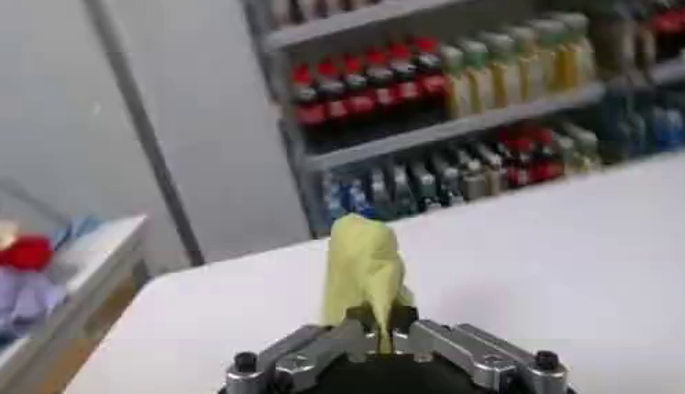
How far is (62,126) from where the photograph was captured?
6.235ft

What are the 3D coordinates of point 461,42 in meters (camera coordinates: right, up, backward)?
(0.356, 0.465, -1.357)

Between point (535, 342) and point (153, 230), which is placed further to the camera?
point (153, 230)

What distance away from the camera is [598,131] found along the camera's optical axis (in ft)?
4.534

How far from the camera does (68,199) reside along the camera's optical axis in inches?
78.92

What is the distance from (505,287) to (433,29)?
1.293 m

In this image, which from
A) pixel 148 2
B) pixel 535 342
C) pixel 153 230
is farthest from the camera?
pixel 153 230

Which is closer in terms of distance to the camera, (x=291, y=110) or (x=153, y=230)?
(x=291, y=110)

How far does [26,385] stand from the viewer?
591 millimetres

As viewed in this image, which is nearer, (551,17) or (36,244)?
(36,244)

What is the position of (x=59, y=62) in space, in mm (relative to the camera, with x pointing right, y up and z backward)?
(-1115, 530, -1817)

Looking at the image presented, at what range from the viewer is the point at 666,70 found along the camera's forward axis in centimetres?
119.8

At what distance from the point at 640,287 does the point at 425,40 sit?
104.3 centimetres

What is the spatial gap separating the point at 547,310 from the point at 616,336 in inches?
2.37

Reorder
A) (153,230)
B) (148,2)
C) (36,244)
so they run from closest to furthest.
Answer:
1. (36,244)
2. (148,2)
3. (153,230)

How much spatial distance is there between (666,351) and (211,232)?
1.926m

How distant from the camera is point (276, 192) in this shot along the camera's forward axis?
200.2 cm

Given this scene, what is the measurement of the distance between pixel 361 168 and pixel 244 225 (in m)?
0.734

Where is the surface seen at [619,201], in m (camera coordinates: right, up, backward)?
(0.338, -0.006, -0.542)

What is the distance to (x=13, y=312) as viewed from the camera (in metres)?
0.634

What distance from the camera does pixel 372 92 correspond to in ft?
4.265

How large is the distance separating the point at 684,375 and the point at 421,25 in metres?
1.423

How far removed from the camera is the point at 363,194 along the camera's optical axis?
1.411 m
